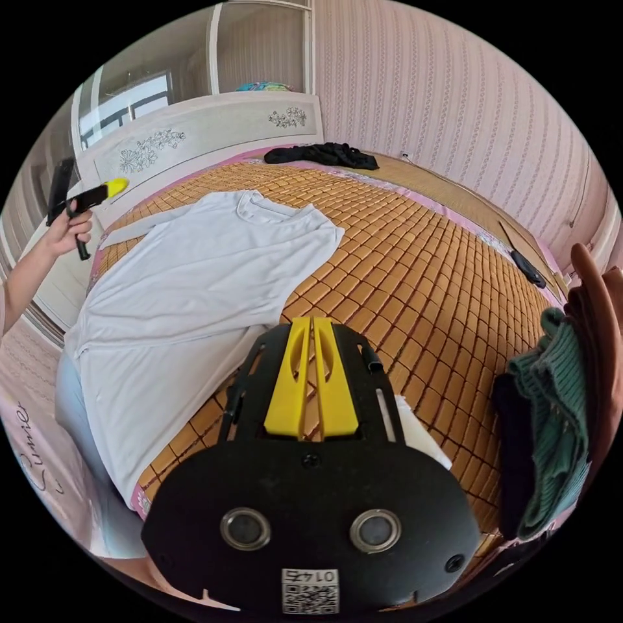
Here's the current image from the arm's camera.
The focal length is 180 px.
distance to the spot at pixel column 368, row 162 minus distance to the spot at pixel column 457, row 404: 50.9 centimeters
